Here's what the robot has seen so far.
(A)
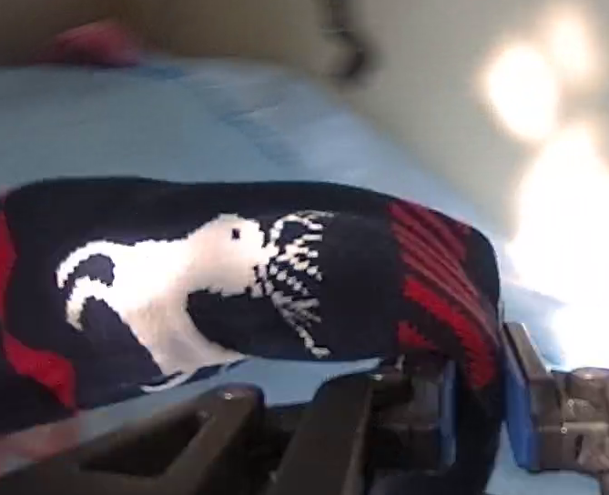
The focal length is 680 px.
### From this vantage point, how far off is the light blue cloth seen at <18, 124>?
290 mm

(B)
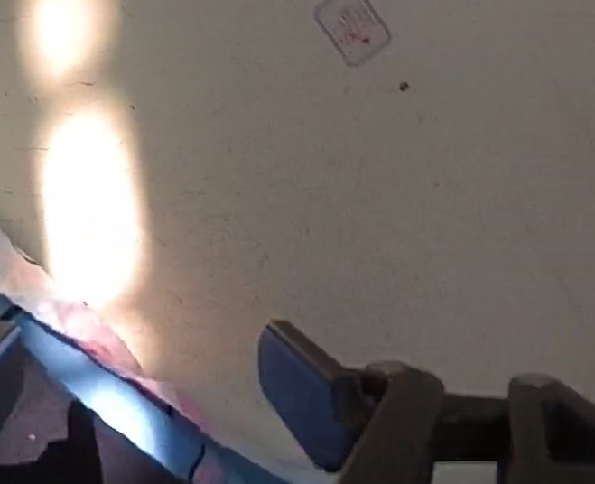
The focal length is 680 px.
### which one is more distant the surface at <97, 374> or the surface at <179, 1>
The surface at <97, 374>

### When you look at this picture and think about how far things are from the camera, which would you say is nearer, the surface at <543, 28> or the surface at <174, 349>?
The surface at <543, 28>

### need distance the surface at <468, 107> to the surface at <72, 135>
187 mm

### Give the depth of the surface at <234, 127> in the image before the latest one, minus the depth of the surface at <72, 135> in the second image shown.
75 mm

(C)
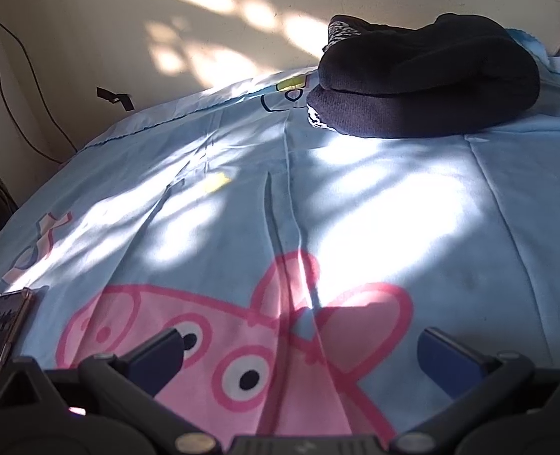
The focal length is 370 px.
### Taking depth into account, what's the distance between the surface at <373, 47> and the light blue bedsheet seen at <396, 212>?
136 mm

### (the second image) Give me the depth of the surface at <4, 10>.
258 mm

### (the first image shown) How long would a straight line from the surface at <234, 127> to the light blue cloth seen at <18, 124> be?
124 mm

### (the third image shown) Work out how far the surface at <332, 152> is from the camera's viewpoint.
288 mm

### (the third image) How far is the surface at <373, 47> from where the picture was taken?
256 mm

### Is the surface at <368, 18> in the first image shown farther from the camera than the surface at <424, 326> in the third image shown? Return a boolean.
True

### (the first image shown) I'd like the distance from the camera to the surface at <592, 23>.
322 mm

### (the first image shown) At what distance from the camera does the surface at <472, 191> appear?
403 mm

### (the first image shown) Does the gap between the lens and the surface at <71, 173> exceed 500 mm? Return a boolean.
False

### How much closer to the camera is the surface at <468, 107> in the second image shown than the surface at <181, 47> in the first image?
183 mm

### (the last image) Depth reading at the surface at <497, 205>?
194 mm

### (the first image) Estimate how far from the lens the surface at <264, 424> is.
96 mm

